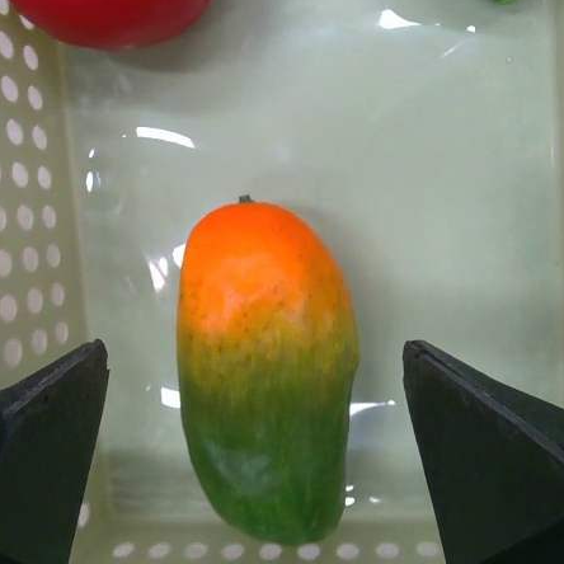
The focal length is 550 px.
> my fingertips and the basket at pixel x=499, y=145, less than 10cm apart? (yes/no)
no
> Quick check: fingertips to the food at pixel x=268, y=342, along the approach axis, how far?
1.6cm
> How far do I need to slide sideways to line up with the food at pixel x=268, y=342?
right by 0.4cm
